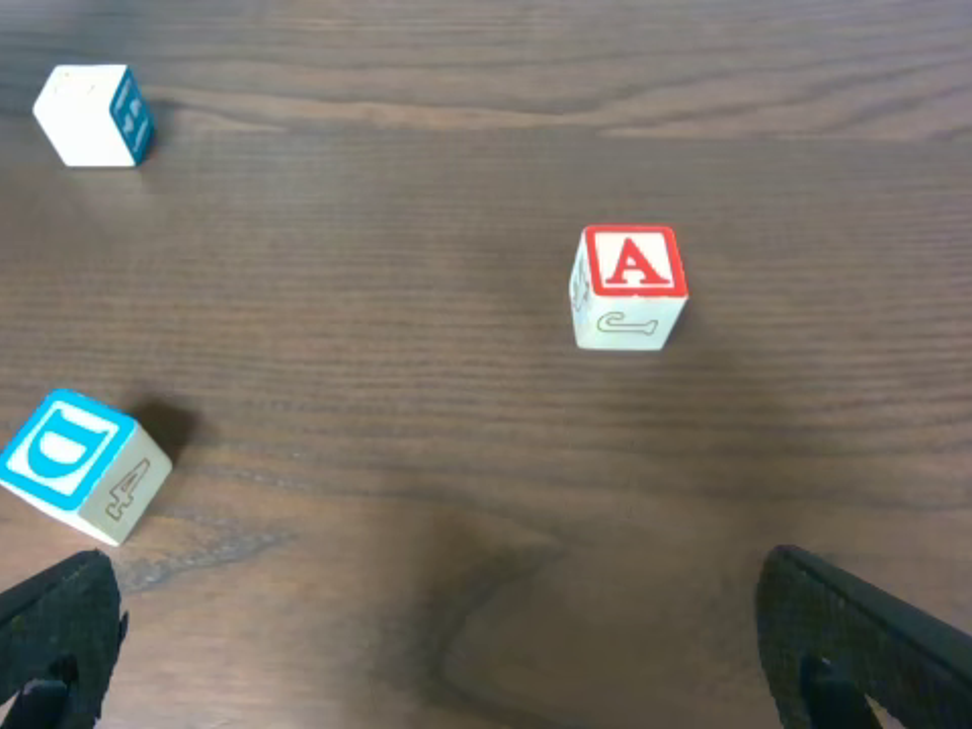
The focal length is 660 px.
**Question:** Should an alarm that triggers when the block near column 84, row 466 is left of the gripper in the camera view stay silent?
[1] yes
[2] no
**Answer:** 2

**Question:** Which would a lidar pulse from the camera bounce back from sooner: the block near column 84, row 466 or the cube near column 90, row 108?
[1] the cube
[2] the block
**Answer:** 2

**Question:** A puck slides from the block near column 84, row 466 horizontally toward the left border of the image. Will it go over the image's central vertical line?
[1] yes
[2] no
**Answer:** 2

